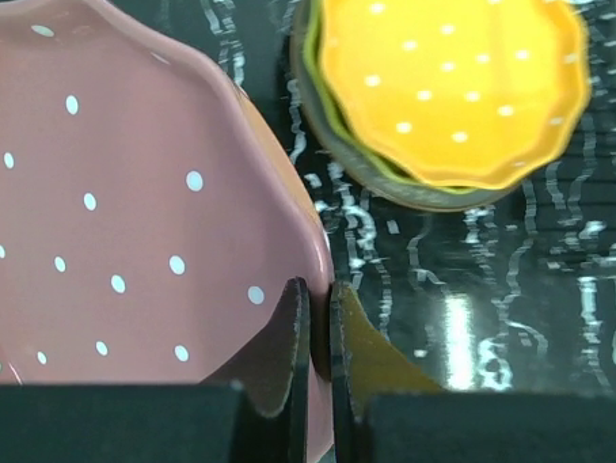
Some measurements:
[request] What's the z-distance of point 120,188 from the camera? Give it in cm. Answer in JSON.
[reply] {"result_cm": 16.4}
[request] What's the distance from my viewpoint to point 418,216? Give it in cm. Answer in JSON.
[reply] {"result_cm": 40.0}
[request] Looking at this photo, what's the depth of point 248,375? Give it in cm. Answer in JSON.
[reply] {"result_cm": 8.2}
[request] How far into the scene is point 154,329, counting from the camera? Give it in cm. Answer in JSON.
[reply] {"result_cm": 17.2}
[request] If you measured straight from point 418,216 to point 608,114 with a ruler, what would you get? Give it in cm. Answer in JSON.
[reply] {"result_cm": 21.2}
[request] Compare point 608,114 with point 581,462: which one is closer to the camera? Answer in JSON.
[reply] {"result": "point 581,462"}
